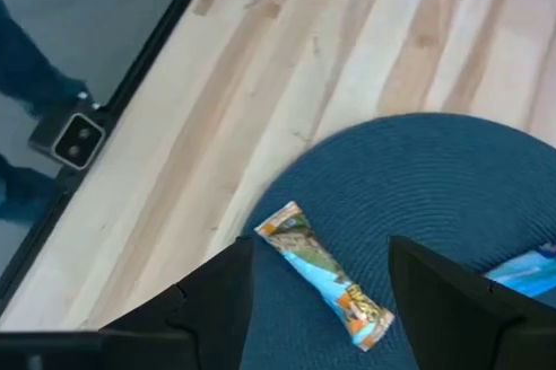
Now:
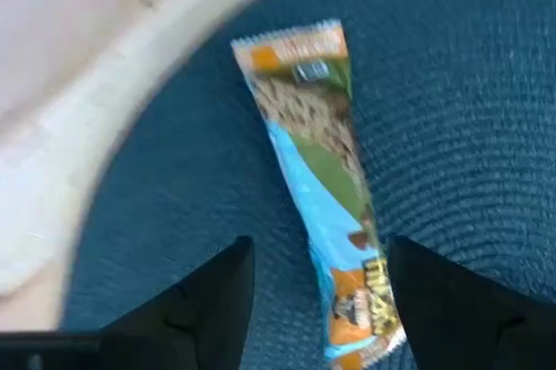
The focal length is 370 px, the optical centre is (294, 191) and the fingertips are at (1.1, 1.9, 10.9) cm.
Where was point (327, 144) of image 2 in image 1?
[308, 249]
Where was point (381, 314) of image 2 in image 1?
[367, 309]
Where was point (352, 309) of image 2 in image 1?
[352, 313]
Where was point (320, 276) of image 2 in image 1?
[333, 307]
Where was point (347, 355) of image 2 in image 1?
[364, 339]
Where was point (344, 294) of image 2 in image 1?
[346, 307]
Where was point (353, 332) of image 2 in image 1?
[360, 324]
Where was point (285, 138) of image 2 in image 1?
[290, 254]
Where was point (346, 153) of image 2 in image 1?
[317, 249]
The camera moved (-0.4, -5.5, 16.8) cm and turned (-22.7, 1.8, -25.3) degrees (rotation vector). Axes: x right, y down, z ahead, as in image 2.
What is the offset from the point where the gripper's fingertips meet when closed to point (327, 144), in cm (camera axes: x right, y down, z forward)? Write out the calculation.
Match in image 1: (308, 249)
Lens distortion: small
With the camera's turn undone = (308, 249) rotated by (22.7, -1.8, 25.3) degrees = (303, 103)
Disparity in y = 103 - 144 = -41 px
Pixels from centre = 103 - 191 = -88 px
Depth = (focal length * move down - pixels from centre * move ahead) / disparity = (370 * (-5.5) - (-88) * 16.8) / (-41) = (-2035 - (-1478.4)) / (-41) = -556.6 / (-41) = 13.6 cm
Right of the camera = (x - centre x) * depth / focal length = (327 - 294) * 13.6 / 370 = 1.2 cm
Down from the camera = (y - centre y) * depth / focal length = (144 - 191) * 13.6 / 370 = -1.7 cm
From the fingertips = (right, down, depth) - fingertips = (1.2, -1.7, 13.6) - (1.1, 1.9, 10.9) = (0.1, -3.6, 2.7) cm
Between the fingers? no
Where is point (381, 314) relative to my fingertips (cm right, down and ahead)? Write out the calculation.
Match in image 1: (367, 309)
Lens distortion: small
With the camera's turn undone = (367, 309) rotated by (22.7, -1.8, 25.3) degrees = (329, 179)
Disparity in y = 179 - 314 = -135 px
Pixels from centre = 179 - 191 = -12 px
Depth = (focal length * move down - pixels from centre * move ahead) / disparity = (370 * (-5.5) - (-12) * 16.8) / (-135) = (-2035 - (-201.6)) / (-135) = -1833.4 / (-135) = 13.6 cm
Right of the camera = (x - centre x) * depth / focal length = (381 - 294) * 13.6 / 370 = 3.2 cm
Down from the camera = (y - centre y) * depth / focal length = (314 - 191) * 13.6 / 370 = 4.5 cm
From the fingertips = (right, down, depth) - fingertips = (3.2, 4.5, 13.6) - (1.1, 1.9, 10.9) = (2.1, 2.6, 2.7) cm
Between the fingers? no
